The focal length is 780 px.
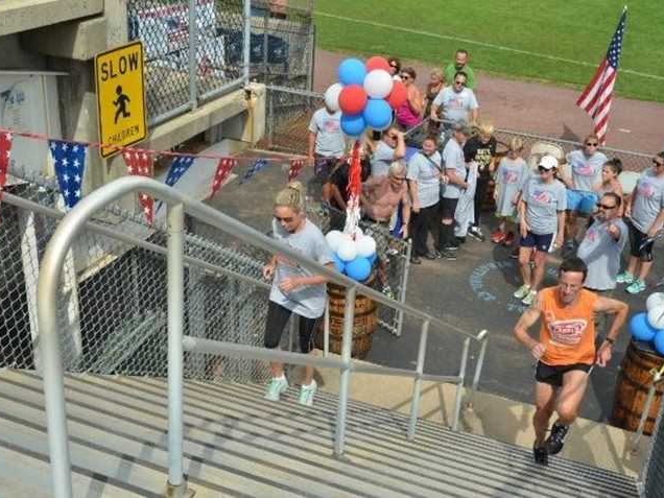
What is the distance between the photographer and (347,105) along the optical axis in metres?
7.70

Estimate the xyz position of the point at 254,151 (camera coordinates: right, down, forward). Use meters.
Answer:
(-1.16, -1.45, 11.64)

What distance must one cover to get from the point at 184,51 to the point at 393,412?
4424 mm

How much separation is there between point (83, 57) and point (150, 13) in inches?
52.4

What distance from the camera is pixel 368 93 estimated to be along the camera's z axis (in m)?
7.79

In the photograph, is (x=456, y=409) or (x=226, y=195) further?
(x=226, y=195)

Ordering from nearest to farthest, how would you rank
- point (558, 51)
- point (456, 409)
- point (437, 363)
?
1. point (456, 409)
2. point (437, 363)
3. point (558, 51)

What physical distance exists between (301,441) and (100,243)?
308cm

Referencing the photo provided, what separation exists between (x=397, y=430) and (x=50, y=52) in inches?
164

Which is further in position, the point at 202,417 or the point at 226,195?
the point at 226,195

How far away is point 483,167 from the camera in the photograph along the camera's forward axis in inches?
442

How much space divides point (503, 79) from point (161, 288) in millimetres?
16597

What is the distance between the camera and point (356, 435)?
4848mm

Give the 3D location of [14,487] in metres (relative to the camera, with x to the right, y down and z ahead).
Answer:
(-0.92, 0.69, 2.25)

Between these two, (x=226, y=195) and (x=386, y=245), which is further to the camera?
(x=226, y=195)

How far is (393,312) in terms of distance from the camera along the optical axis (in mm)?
8931

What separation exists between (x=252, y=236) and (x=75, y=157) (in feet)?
9.74

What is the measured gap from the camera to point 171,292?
85.6 inches

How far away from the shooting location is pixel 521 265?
9.59 meters

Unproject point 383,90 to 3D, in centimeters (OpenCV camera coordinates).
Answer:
(51, -157, 775)

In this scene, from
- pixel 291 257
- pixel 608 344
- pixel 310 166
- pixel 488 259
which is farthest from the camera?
pixel 310 166

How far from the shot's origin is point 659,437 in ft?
18.3

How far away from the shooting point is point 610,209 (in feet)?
26.6
